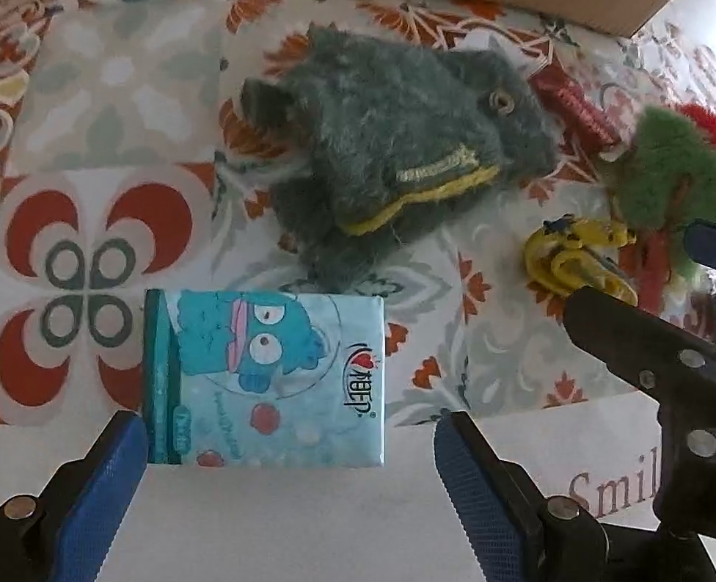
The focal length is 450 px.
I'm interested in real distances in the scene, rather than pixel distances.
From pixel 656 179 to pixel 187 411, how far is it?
0.740 feet

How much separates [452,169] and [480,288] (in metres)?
0.051

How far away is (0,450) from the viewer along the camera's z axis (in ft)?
0.391

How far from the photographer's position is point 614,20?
223mm

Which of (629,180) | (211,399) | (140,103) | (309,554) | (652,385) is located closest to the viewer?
(652,385)

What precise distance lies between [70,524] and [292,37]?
0.661 ft

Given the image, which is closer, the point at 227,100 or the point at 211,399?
the point at 211,399

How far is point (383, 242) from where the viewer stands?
0.521ft

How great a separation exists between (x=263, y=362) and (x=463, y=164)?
92mm

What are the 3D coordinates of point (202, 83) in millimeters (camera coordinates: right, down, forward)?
(-63, -88, 168)

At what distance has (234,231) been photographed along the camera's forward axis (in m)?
0.157

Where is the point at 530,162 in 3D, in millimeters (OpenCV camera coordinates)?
(72, -52, 171)

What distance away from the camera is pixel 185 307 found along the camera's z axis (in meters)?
0.121

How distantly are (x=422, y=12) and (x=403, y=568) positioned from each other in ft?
0.838

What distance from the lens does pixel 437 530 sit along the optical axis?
150mm

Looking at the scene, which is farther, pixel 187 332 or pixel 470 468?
pixel 187 332

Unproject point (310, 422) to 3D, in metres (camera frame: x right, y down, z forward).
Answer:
(-0.013, 0.037, 0.122)

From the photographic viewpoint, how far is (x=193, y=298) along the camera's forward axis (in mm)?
123

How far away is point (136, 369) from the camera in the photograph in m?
0.139

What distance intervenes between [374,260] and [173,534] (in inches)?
4.75

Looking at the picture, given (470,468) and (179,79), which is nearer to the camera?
(470,468)

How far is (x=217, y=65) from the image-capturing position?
0.562 ft

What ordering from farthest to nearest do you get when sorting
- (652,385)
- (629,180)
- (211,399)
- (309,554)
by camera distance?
(629,180) → (309,554) → (211,399) → (652,385)
